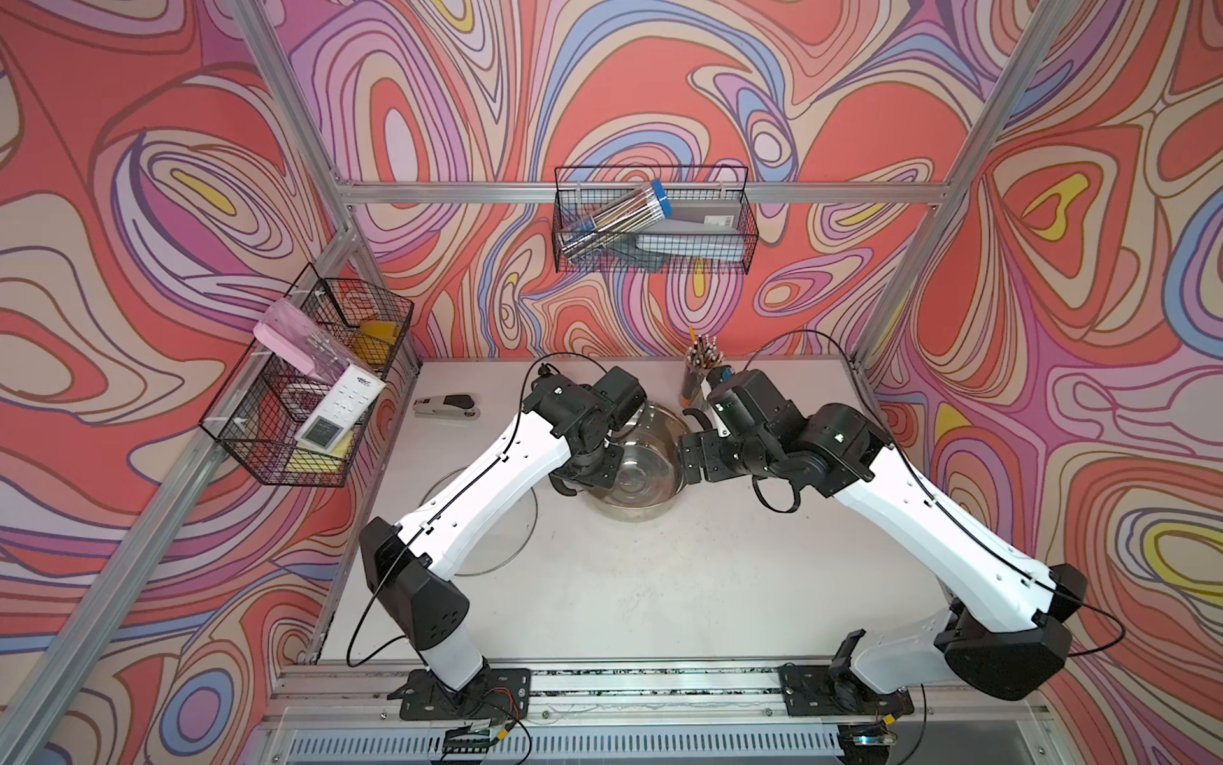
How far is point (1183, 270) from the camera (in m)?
0.55
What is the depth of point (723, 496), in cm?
98.3
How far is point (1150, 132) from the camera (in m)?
0.58
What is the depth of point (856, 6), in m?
0.72
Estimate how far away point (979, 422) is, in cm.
85.7
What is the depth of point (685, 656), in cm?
79.5
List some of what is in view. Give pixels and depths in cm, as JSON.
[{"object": "green circuit board", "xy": [465, 739], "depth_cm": 73.5}, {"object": "white calculator device", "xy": [355, 393], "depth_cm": 69.3}, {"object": "yellow sponge", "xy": [374, 338], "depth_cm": 79.0}, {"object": "black silver stapler", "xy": [448, 406], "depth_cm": 107.6}, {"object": "clear tube of pencils", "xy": [650, 204], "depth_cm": 78.8}, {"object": "aluminium front rail", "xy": [661, 715], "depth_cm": 73.7}]
